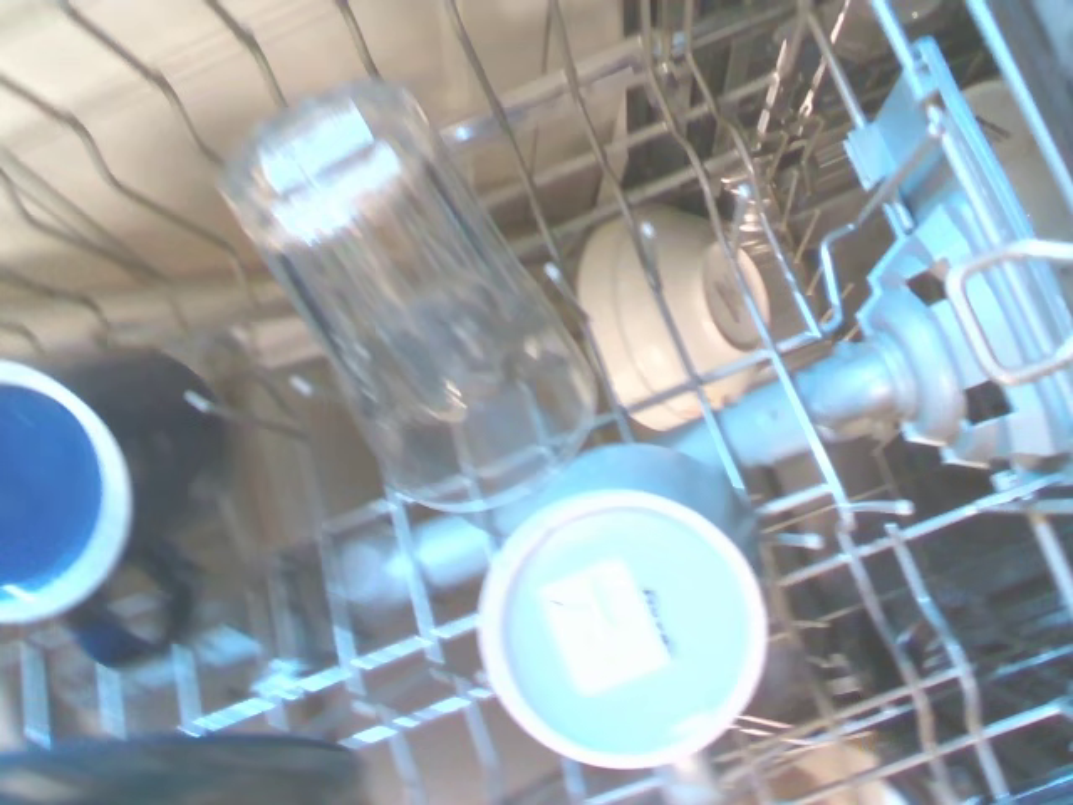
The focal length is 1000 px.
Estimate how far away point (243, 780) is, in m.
0.286
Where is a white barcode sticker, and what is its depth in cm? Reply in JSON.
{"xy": [601, 619], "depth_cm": 27.4}
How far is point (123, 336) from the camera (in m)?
0.441
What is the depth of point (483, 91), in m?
0.371
